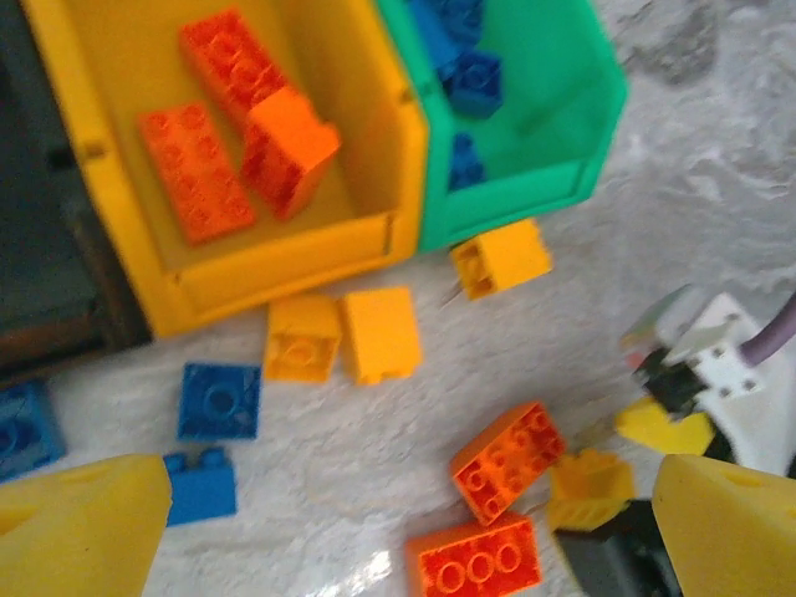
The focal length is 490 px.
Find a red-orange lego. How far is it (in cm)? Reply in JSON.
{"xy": [212, 205], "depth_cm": 22.4}
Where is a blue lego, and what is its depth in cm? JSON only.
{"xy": [219, 407], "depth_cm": 20.6}
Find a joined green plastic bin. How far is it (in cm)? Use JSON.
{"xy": [542, 146], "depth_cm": 29.3}
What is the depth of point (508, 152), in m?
0.30
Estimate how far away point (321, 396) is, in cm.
24.2
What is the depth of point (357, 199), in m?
0.25
